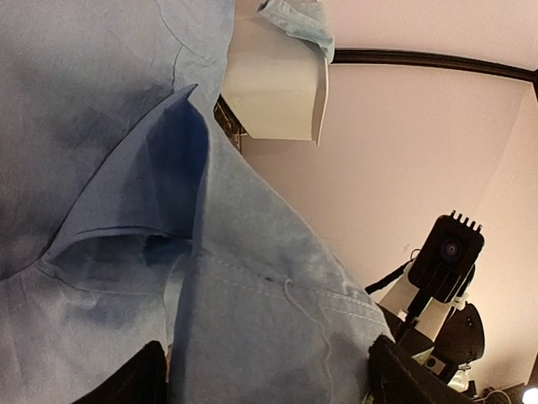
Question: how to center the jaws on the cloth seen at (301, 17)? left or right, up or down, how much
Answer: Before approaching the cloth seen at (301, 17), the arm must first move 4 cm right and 16 cm up.

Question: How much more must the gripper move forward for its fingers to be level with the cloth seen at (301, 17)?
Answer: Along the gripper's pointing direction, the cloth seen at (301, 17) lies ahead of the fingertips by 27 cm.

